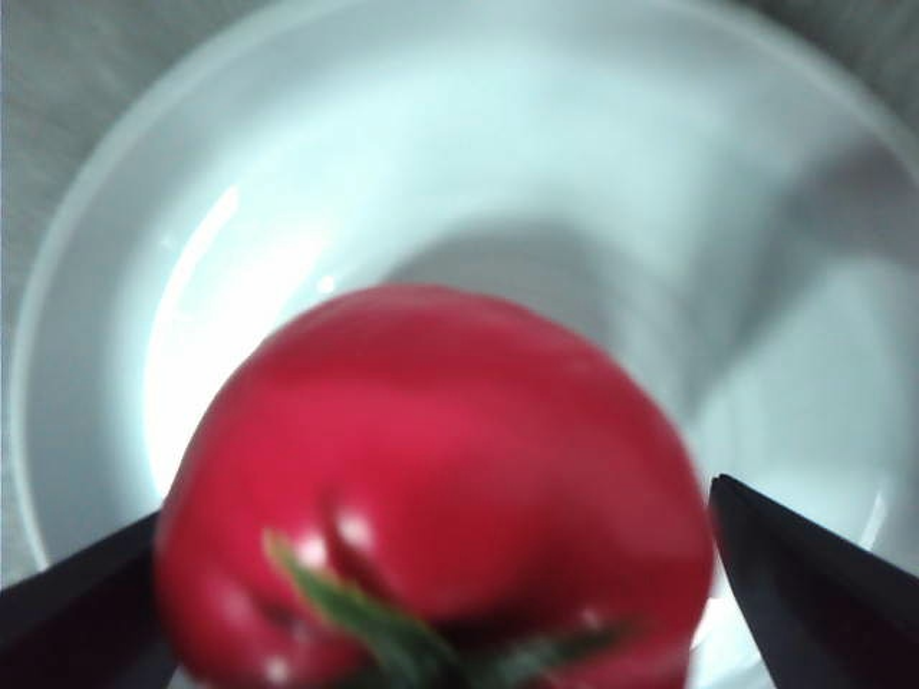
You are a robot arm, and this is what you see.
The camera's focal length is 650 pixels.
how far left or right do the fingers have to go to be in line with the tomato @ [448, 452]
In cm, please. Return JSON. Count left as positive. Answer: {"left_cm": 0.4}
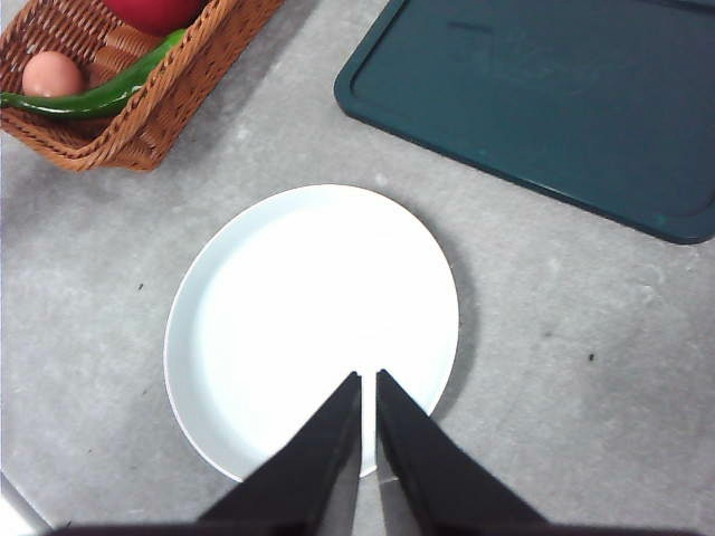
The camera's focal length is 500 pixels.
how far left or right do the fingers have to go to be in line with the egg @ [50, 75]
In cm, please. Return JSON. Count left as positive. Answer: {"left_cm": 25.9}
